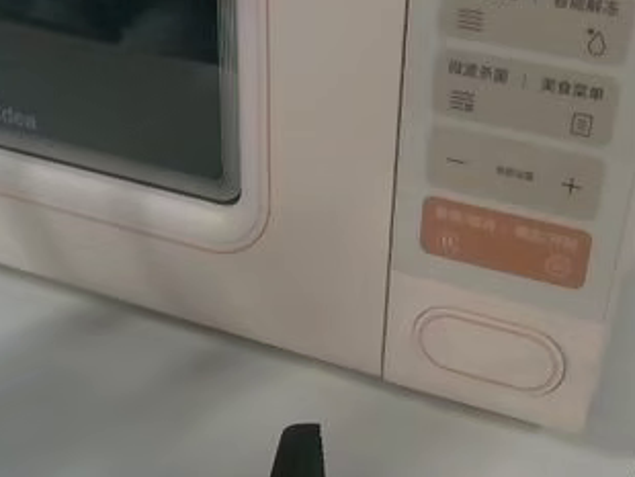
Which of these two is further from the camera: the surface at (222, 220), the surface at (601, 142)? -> surface at (222, 220)
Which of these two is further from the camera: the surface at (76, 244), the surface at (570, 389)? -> surface at (76, 244)
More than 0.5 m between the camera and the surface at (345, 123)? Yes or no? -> no
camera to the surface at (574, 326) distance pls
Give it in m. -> 0.27
